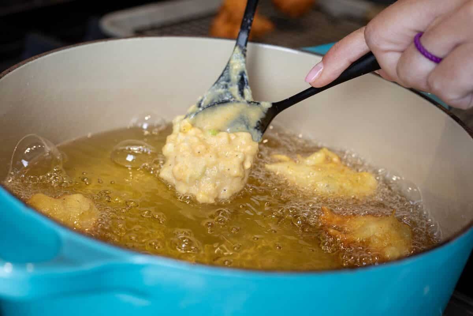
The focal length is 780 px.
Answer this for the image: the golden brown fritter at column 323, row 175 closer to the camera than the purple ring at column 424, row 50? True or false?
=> false
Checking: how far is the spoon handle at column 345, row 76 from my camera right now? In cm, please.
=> 45 cm
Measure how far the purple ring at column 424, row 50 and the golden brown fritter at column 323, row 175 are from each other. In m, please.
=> 0.13 m
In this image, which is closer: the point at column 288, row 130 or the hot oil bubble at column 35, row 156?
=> the hot oil bubble at column 35, row 156
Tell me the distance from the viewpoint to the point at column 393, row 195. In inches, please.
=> 20 in
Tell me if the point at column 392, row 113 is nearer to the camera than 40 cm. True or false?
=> false
